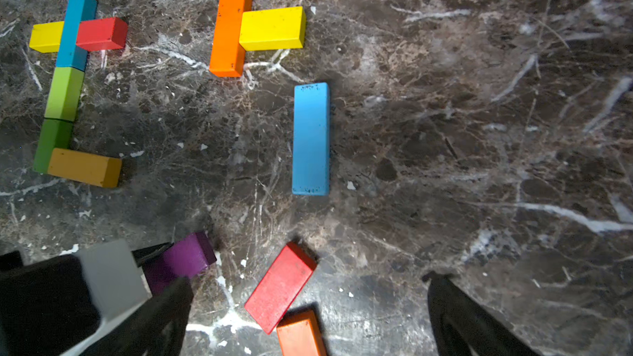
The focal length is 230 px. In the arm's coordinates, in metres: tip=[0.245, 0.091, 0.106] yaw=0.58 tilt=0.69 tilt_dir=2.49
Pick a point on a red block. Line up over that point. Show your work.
Red block: at (290, 271)
Spot straight below the gripper: (338, 244)
Gap right in the picture: about -0.036 m
Gap up in the picture: about -0.020 m
Picture right, in the arm's axes = (cos(yaw), sin(yaw)) = (cos(0.58), sin(0.58)) = (0.836, 0.548)
Picture up, in the arm's axes = (-sin(yaw), cos(yaw)) = (-0.548, 0.836)
Move = gap right * picture right + gap up * picture up = -0.036 * (0.836, 0.548) + (-0.020) * (-0.548, 0.836) = (-0.019, -0.036) m
New position = tip + move = (0.245, 0.091) + (-0.019, -0.036) = (0.226, 0.055) m
Length of the move = sqrt((-0.019)^2 + (-0.036)^2) = 0.041 m
Lined up to begin with (within 0.02 m)? 0.041 >= 0.02, so no
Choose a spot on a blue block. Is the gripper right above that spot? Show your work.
Blue block: at (82, 5)
Spot straight below the gripper: (338, 244)
Gap right in the picture: about -0.310 m
Gap up in the picture: about 0.252 m
Picture right, in the arm's axes = (cos(yaw), sin(yaw)) = (cos(0.58), sin(0.58)) = (0.836, 0.548)
Picture up, in the arm's axes = (-sin(yaw), cos(yaw)) = (-0.548, 0.836)
Move = gap right * picture right + gap up * picture up = -0.310 * (0.836, 0.548) + 0.252 * (-0.548, 0.836) = (-0.397, 0.041) m
New position = tip + move = (0.245, 0.091) + (-0.397, 0.041) = (-0.152, 0.132) m
Length of the move = sqrt((-0.397)^2 + 0.041^2) = 0.399 m
Lined up (within 0.02 m)? 0.399 >= 0.02, so no
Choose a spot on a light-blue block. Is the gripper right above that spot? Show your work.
Light-blue block: at (311, 96)
Spot straight below the gripper: (338, 244)
Gap right in the picture: about -0.018 m
Gap up in the picture: about 0.112 m
Picture right, in the arm's axes = (cos(yaw), sin(yaw)) = (cos(0.58), sin(0.58)) = (0.836, 0.548)
Picture up, in the arm's axes = (-sin(yaw), cos(yaw)) = (-0.548, 0.836)
Move = gap right * picture right + gap up * picture up = -0.018 * (0.836, 0.548) + 0.112 * (-0.548, 0.836) = (-0.076, 0.084) m
New position = tip + move = (0.245, 0.091) + (-0.076, 0.084) = (0.169, 0.175) m
Length of the move = sqrt((-0.076)^2 + 0.084^2) = 0.113 m
Lined up (within 0.02 m)? 0.113 >= 0.02, so no
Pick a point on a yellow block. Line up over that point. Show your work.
Yellow block: at (272, 29)
Spot straight below the gripper: (338, 244)
Gap right in the picture: about -0.054 m
Gap up in the picture: about 0.174 m
Picture right, in the arm's axes = (cos(yaw), sin(yaw)) = (cos(0.58), sin(0.58)) = (0.836, 0.548)
Picture up, in the arm's axes = (-sin(yaw), cos(yaw)) = (-0.548, 0.836)
Move = gap right * picture right + gap up * picture up = -0.054 * (0.836, 0.548) + 0.174 * (-0.548, 0.836) = (-0.140, 0.116) m
New position = tip + move = (0.245, 0.091) + (-0.140, 0.116) = (0.105, 0.207) m
Length of the move = sqrt((-0.140)^2 + 0.116^2) = 0.182 m
Lined up to begin with (within 0.02 m)? 0.182 >= 0.02, so no
